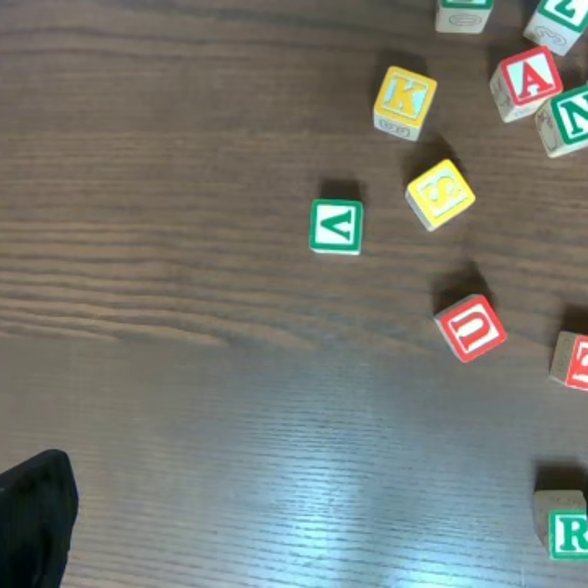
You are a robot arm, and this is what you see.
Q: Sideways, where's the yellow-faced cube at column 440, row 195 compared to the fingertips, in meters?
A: right: 0.067
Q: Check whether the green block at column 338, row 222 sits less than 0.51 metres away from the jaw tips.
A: Yes.
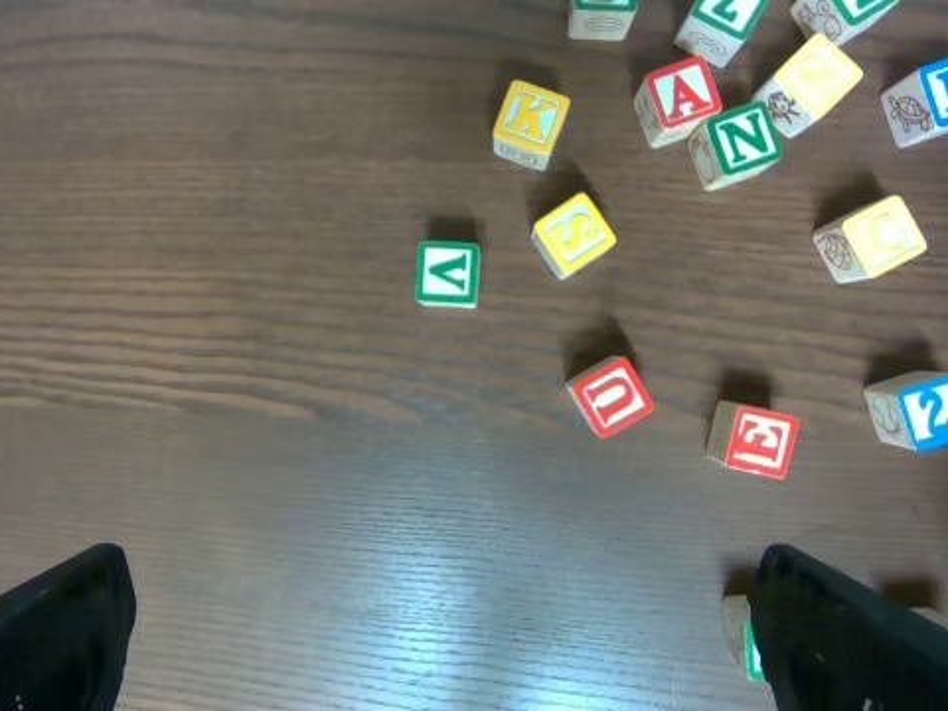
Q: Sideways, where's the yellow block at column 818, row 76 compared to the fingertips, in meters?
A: right: 0.181
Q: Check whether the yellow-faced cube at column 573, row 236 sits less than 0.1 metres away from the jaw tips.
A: No.
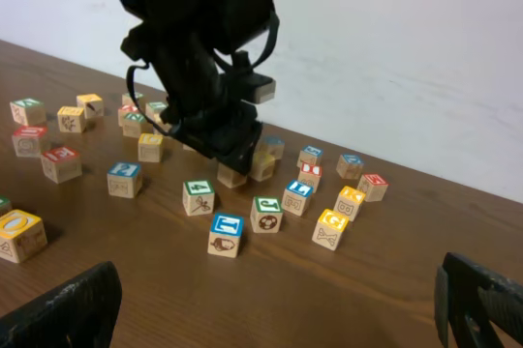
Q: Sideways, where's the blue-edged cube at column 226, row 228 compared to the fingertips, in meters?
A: left: 0.049
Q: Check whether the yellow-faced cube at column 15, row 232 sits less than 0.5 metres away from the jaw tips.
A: Yes.
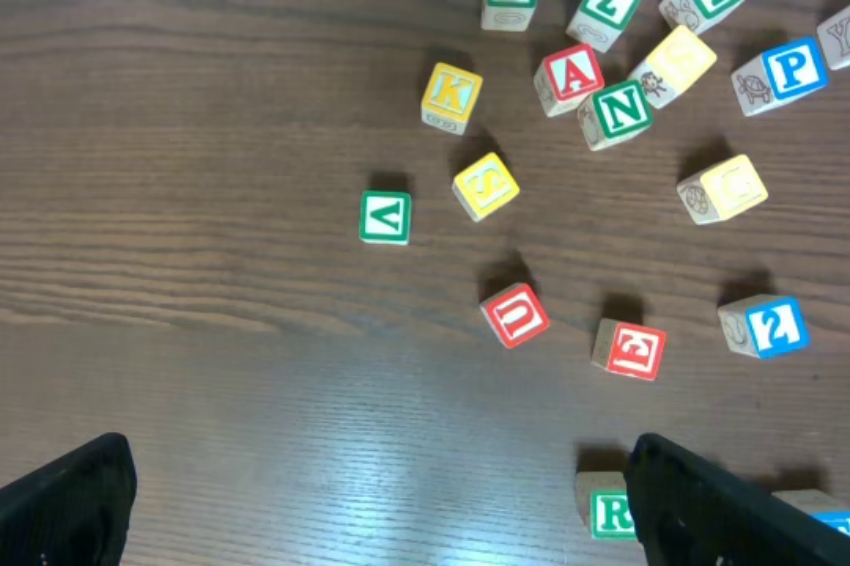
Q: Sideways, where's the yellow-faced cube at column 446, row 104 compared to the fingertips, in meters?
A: right: 0.044
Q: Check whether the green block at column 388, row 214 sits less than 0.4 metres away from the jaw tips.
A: Yes.
